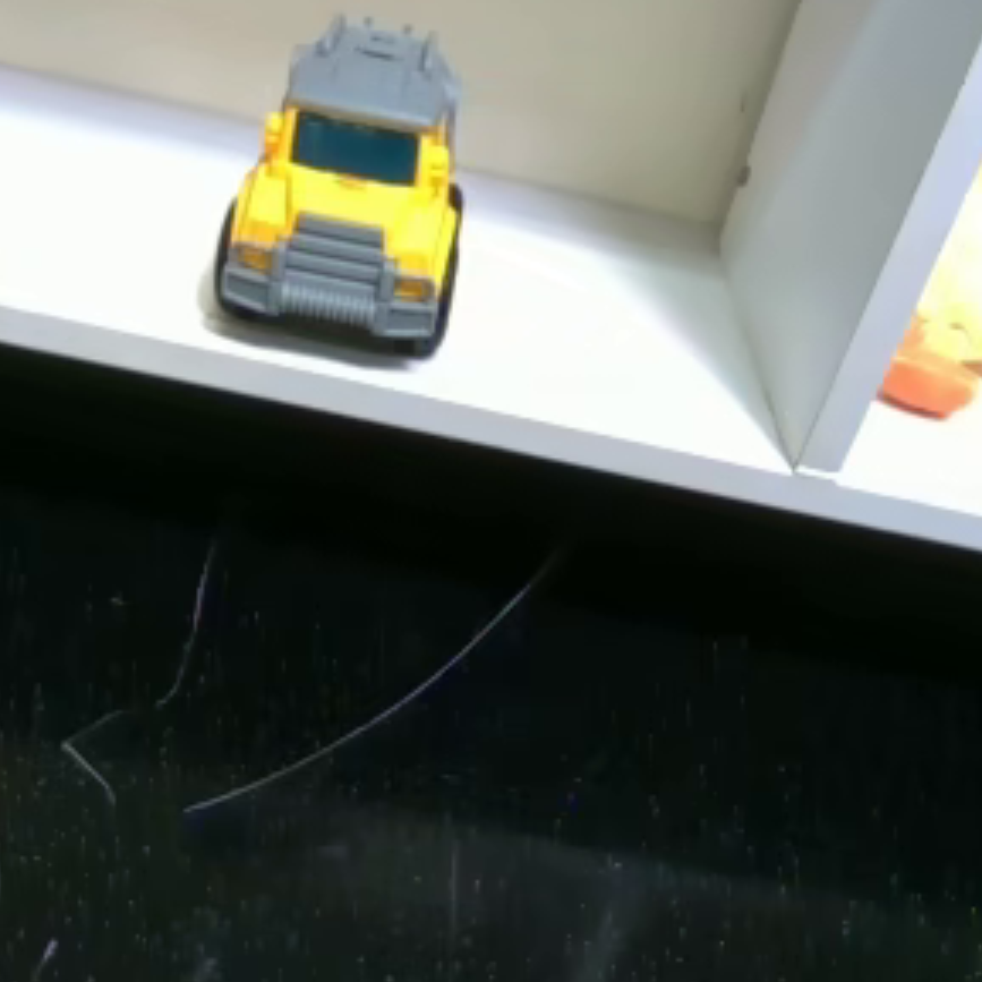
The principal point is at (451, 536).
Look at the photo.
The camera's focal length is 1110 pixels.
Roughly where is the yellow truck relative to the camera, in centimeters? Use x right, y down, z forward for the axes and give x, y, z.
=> -2.7, -7.9, 27.4
